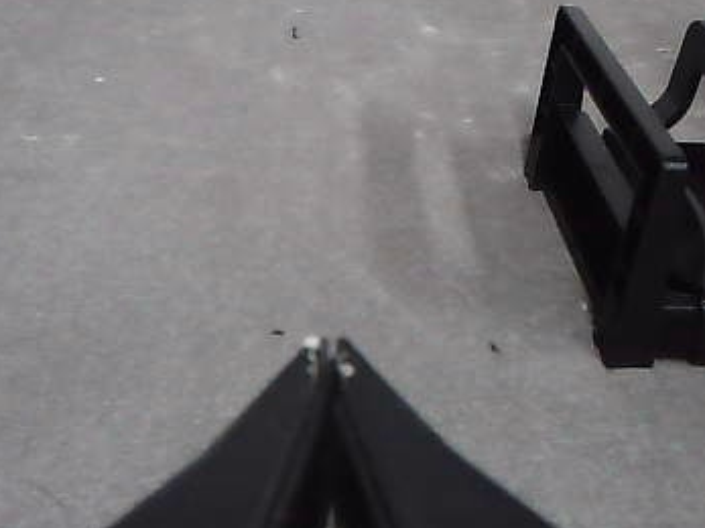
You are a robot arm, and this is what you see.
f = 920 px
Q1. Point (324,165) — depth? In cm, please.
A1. 39.7 cm.

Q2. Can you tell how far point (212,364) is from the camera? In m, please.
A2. 0.299 m.

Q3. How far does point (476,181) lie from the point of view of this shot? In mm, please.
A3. 398 mm.

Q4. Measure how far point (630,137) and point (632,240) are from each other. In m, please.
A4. 0.033 m.

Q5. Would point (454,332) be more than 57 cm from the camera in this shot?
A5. No.

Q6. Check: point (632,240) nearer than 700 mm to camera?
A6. Yes.

